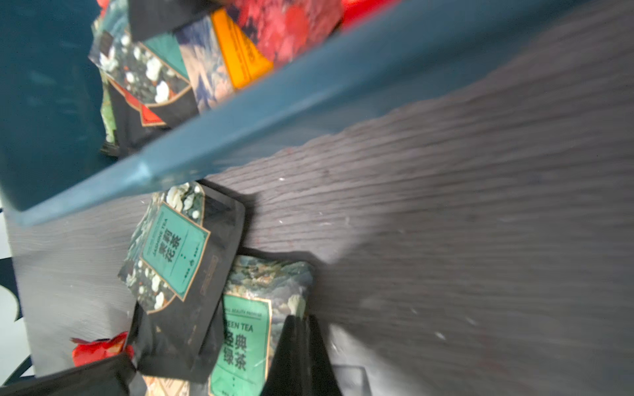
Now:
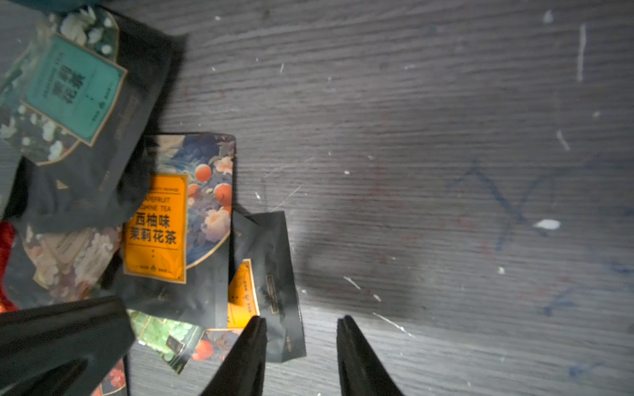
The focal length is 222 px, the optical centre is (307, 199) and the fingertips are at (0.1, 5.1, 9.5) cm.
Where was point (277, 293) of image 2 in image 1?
out of view
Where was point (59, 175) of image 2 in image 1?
[160, 323]
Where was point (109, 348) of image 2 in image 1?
out of view
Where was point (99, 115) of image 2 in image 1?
[190, 272]
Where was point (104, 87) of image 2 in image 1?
[194, 247]
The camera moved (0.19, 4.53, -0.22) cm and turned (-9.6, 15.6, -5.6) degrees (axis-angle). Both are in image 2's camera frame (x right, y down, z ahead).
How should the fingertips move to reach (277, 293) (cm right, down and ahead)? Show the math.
In image 1: out of view, so can't triangulate
Estimated depth ~ 11.5 cm
Right of the camera ~ -1.5 cm
Down from the camera ~ 4.6 cm
From the fingertips = (right, down, depth) - fingertips = (-1.5, 4.6, 11.5) - (0.1, 5.1, 9.5) = (-1.6, -0.5, 2.0) cm
If I closed now, would that point be between the fingertips? no
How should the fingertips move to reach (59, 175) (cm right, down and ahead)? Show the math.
In image 1: (160, 323)
Lens distortion: small, but non-square pixels can throw off triangulation
Estimated depth ~ 10.4 cm
Right of the camera = (x - centre x) * depth / focal length = (59 - 307) * 10.4 / 222 = -11.6 cm
Down from the camera = (y - centre y) * depth / focal length = (175 - 199) * 10.4 / 222 = -1.1 cm
From the fingertips = (right, down, depth) - fingertips = (-11.6, -1.1, 10.4) - (0.1, 5.1, 9.5) = (-11.7, -6.2, 0.9) cm
If I closed now, would that point be between the fingertips? no
